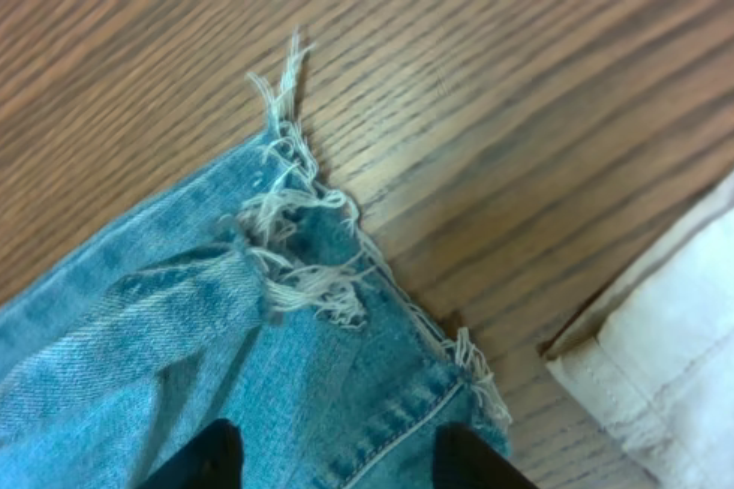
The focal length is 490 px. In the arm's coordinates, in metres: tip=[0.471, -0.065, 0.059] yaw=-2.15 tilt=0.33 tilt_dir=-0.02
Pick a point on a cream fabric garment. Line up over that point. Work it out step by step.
Cream fabric garment: at (685, 357)
Where the gripper would land: (371, 350)
Gap right in the image ≈ 0.090 m
Gap up in the image ≈ 0.004 m
Image right, in the arm's axes = (cos(yaw), sin(yaw)) = (cos(-2.15), sin(-2.15)) = (-0.547, -0.837)
Image up, in the arm's axes = (-sin(yaw), cos(yaw)) = (0.837, -0.547)
Move = gap right * image right + gap up * image up = 0.090 * (-0.547, -0.837) + 0.004 * (0.837, -0.547) = (-0.046, -0.078) m
Goal = tip + move = (0.471, -0.065) + (-0.046, -0.078) = (0.425, -0.143) m
Distance to move = sqrt((-0.046)^2 + (-0.078)^2) = 0.091 m
Lined up already (within 0.02 m)? 0.091 >= 0.02, so no
